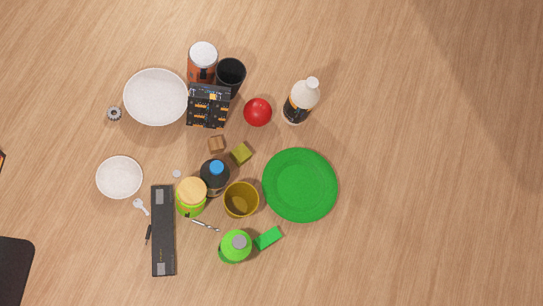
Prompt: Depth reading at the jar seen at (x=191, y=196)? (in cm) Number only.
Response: 98.2

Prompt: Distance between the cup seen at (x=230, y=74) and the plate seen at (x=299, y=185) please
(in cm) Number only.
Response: 33.4

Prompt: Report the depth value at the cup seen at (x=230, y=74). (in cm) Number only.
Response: 120.0

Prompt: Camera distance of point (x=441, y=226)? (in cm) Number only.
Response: 122.2

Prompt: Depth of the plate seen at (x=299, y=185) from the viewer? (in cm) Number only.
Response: 117.8

